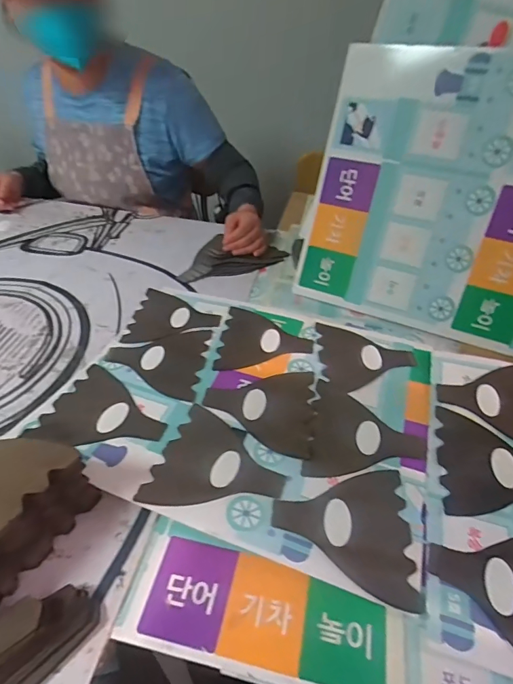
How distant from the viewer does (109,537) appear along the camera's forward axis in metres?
0.431

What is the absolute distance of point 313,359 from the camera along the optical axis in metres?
0.633

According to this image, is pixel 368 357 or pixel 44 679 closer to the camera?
pixel 44 679

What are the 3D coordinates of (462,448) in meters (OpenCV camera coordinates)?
(0.255, 0.133, 0.520)

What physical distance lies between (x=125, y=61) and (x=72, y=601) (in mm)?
1012

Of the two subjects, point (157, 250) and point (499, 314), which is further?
point (157, 250)

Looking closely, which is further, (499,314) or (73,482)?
(499,314)

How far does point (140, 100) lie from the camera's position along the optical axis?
930 millimetres

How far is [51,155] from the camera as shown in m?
1.027

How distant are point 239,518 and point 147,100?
0.905 metres

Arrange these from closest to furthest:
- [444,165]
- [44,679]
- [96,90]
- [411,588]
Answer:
[44,679] → [411,588] → [444,165] → [96,90]

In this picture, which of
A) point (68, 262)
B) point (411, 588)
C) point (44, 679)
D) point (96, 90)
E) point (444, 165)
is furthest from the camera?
point (96, 90)

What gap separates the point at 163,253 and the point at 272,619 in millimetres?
684

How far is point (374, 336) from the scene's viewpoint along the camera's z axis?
678 mm

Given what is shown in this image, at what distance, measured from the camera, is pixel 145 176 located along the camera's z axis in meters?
0.996

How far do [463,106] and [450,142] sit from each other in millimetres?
49

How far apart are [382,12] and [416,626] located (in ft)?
2.635

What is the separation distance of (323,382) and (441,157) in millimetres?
379

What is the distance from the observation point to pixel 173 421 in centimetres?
52.9

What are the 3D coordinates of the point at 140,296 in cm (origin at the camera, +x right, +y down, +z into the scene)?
(-20.7, -8.0, 74.8)

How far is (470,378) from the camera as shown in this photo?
0.596 meters

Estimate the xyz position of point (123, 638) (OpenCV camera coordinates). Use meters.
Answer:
(-0.116, 0.260, 0.368)

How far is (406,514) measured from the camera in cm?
45.8
